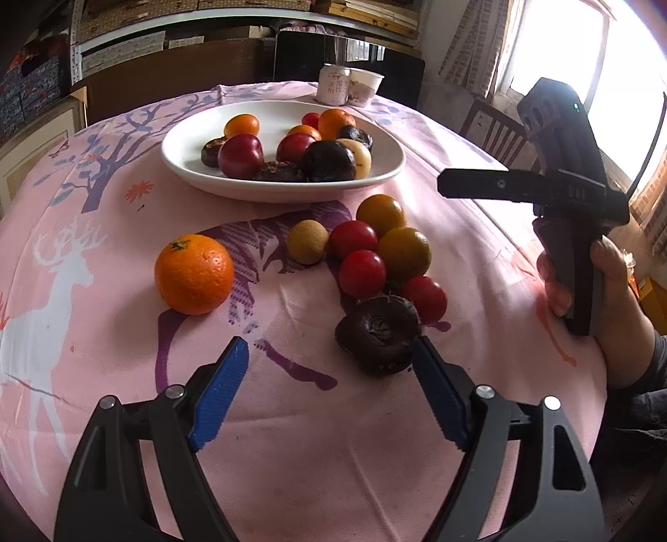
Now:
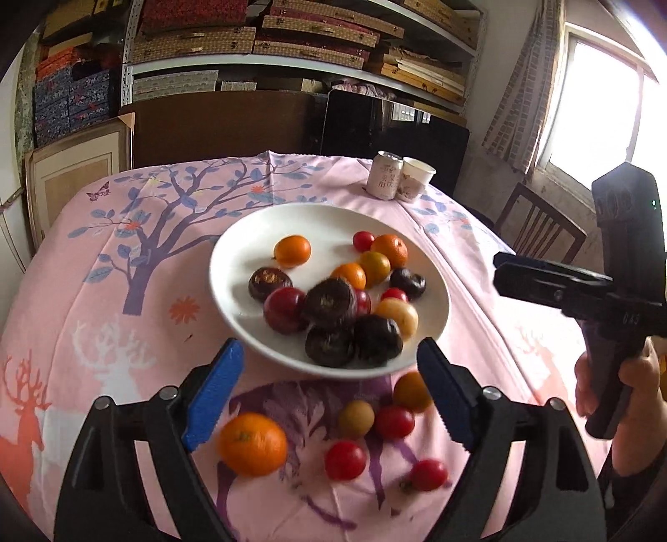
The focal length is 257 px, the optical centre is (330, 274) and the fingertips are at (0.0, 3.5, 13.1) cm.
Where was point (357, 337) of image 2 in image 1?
[307, 165]
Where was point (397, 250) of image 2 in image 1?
[344, 118]
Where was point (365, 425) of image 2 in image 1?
[318, 239]
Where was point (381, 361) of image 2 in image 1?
[333, 179]
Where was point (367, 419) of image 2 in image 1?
[318, 233]
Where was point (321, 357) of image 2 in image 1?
[270, 178]
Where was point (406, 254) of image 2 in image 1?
[353, 122]
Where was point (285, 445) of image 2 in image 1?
[231, 267]
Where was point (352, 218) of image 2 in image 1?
[300, 107]
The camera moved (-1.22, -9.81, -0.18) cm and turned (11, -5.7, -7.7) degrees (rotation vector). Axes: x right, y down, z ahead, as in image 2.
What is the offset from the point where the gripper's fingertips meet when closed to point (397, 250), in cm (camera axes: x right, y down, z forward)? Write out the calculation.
Same point in image 1: (344, 118)
Lens distortion: too large to triangulate
Estimated depth ≈ 29.2 cm
Right of the camera ≈ 7.9 cm
Down from the camera ≈ -2.8 cm
Offset = (right, down, depth) − fingertips = (7.9, -2.8, 29.2) − (0.0, 3.5, 13.1) = (7.9, -6.3, 16.1) cm
Is that point where the fingertips would close? no
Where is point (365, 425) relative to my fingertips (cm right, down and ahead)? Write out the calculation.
Same point in image 1: (318, 239)
Lens distortion: too large to triangulate
Estimated depth ≈ 16.2 cm
Right of the camera ≈ 2.6 cm
Down from the camera ≈ 10.9 cm
Offset = (right, down, depth) − fingertips = (2.6, 10.9, 16.2) − (0.0, 3.5, 13.1) = (2.6, 7.4, 3.1) cm
Is that point where the fingertips would close? no
